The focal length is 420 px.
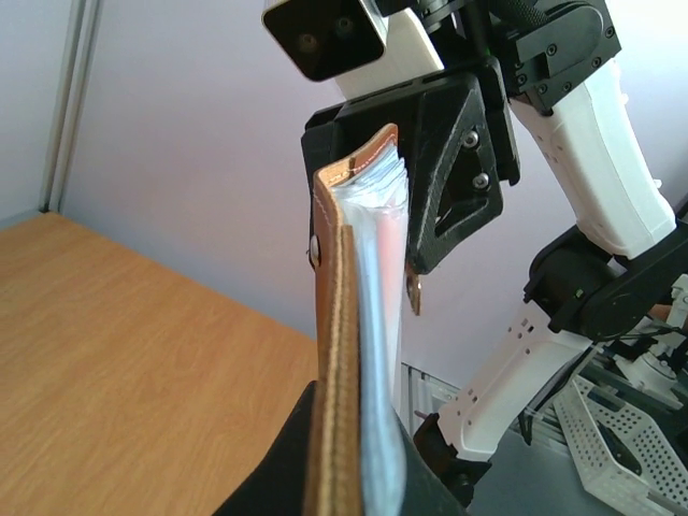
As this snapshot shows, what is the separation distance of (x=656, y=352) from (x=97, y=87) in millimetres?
1574

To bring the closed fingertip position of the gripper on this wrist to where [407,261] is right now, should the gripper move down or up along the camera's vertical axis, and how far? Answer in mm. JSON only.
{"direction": "up", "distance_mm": 31}

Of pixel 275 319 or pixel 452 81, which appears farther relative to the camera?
pixel 275 319

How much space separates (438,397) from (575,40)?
2.273 feet

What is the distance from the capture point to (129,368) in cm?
55.9

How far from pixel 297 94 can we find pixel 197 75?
168mm

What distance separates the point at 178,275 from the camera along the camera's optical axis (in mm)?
776

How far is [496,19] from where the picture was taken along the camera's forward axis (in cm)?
24.2

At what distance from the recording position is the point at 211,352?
65.1 centimetres

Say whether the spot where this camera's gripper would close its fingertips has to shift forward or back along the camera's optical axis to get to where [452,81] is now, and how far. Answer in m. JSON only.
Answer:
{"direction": "forward", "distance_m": 0.076}

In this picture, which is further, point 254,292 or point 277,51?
point 254,292

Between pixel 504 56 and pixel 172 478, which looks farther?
pixel 172 478

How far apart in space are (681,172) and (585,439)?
0.509 m

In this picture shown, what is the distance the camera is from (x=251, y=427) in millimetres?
566

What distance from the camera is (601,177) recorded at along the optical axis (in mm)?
316

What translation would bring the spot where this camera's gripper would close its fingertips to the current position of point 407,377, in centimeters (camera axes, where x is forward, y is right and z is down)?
(72.2, 13.1, 20.5)

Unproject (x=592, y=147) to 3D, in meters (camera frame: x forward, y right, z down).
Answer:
(0.301, 0.182, -0.077)

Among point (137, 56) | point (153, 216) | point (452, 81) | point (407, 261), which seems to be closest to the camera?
point (407, 261)

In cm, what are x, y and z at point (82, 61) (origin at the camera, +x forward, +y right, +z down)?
(68.4, -42.4, -31.7)

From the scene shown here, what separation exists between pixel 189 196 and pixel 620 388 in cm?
122.0

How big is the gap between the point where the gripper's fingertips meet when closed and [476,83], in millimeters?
137

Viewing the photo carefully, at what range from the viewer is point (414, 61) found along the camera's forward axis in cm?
18.4

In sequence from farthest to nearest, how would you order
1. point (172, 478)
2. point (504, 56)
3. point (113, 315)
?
point (113, 315)
point (172, 478)
point (504, 56)

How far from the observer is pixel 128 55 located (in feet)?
2.238

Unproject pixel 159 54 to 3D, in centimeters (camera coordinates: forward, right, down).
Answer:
(67.6, -29.3, -32.5)

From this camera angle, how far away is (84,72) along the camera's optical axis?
0.695 meters

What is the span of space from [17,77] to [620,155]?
0.769 meters
